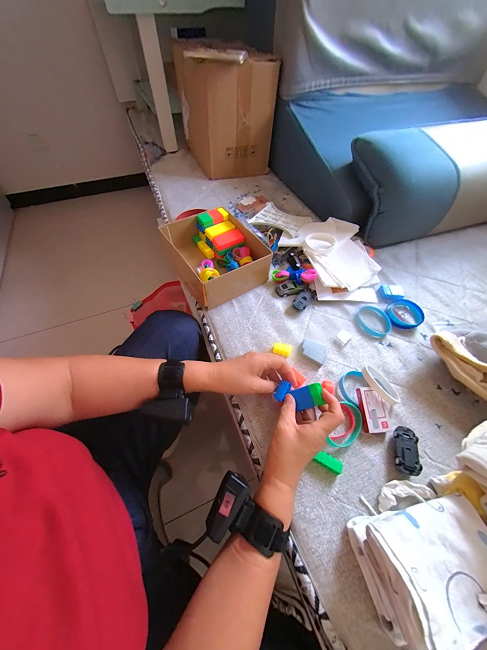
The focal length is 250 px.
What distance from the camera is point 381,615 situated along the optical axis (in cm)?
27.0

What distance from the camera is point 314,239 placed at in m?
0.586

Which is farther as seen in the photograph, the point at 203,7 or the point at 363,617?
the point at 203,7

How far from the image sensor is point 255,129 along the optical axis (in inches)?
30.15

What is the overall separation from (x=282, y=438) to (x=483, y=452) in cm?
22.4

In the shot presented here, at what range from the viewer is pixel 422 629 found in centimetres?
21.0

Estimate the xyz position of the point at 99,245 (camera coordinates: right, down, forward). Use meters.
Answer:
(-0.728, -0.403, 1.241)

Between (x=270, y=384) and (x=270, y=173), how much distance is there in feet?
2.691

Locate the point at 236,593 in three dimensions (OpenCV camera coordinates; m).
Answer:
(-0.007, 0.276, 0.252)

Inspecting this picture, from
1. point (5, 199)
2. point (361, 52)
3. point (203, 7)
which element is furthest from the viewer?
point (5, 199)

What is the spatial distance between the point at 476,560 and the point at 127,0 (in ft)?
4.233

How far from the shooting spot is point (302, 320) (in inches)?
20.08

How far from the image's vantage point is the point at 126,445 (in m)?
0.421

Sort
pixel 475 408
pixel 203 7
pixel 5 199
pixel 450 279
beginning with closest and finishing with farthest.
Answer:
pixel 475 408 < pixel 450 279 < pixel 203 7 < pixel 5 199

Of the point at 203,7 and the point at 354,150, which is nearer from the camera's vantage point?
the point at 354,150

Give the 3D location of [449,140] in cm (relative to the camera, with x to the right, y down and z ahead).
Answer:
(49.9, -44.5, 59.3)

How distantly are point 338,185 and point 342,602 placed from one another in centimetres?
80.8

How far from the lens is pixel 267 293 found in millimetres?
548

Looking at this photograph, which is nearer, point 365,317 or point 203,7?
point 365,317

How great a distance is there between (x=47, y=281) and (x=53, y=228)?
0.444m

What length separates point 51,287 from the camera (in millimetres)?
1167

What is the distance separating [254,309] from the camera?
522 mm

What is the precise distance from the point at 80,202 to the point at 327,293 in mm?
1759
